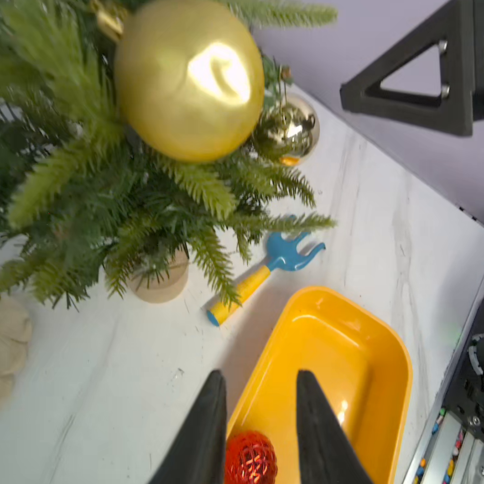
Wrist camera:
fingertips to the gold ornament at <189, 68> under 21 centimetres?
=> yep
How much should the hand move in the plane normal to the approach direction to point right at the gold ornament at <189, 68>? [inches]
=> 1.0 left; 3.2 up
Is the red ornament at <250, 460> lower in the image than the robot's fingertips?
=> yep
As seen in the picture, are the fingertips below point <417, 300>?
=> yep
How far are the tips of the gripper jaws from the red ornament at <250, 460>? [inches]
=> 10.7
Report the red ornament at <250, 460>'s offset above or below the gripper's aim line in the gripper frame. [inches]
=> 9.9 down
